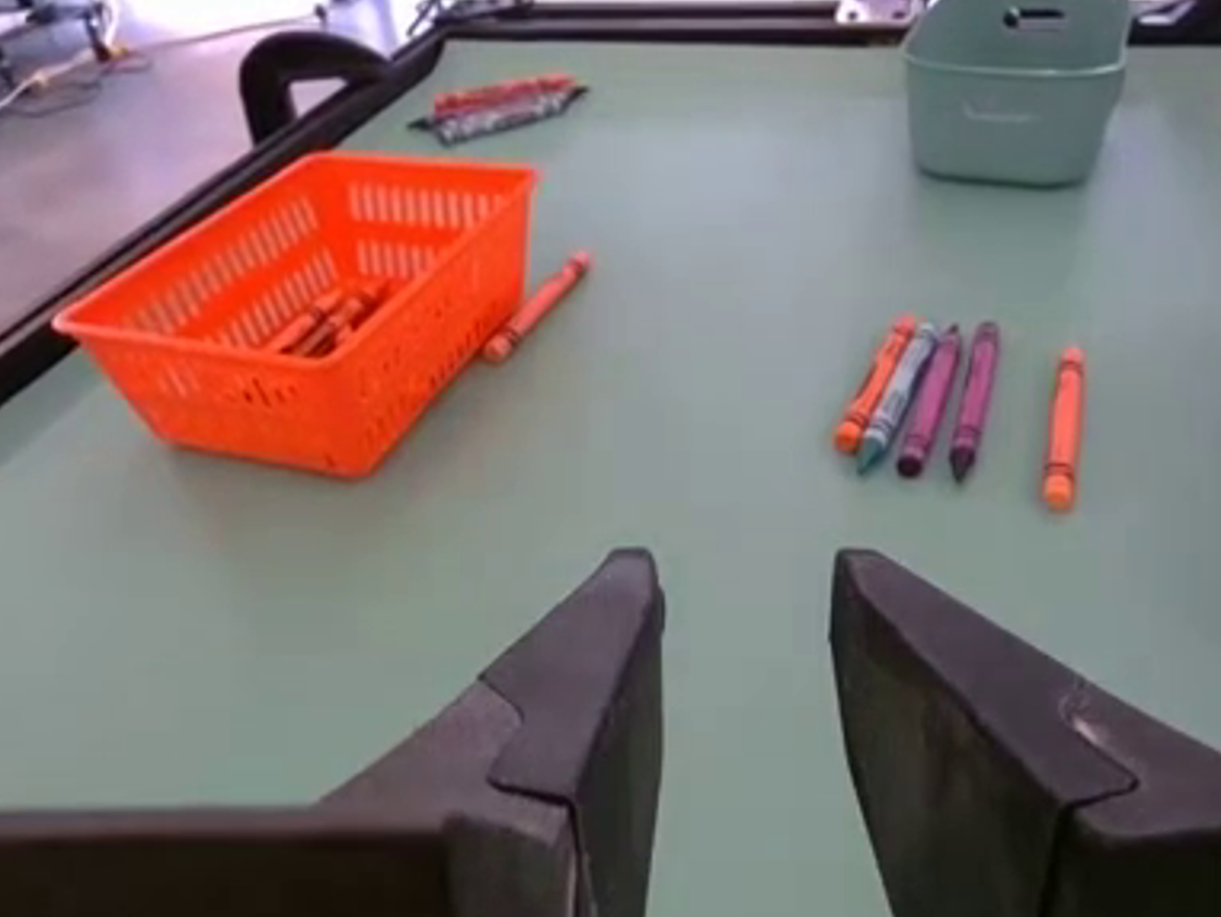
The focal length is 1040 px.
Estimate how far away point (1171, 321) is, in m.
0.385
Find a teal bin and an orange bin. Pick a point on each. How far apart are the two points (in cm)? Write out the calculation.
Teal bin: at (982, 91), depth ≈ 47.7 cm
Orange bin: at (407, 222), depth ≈ 43.8 cm
Difference across the image ≈ 26.5 cm
Depth difference = 47.7 − 43.8 = 3.9 cm
Total distance = √(difference across the image² + depth difference²) = √(26.5² + 3.9²) = 26.8 cm
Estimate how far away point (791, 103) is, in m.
0.604
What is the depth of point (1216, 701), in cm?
24.6
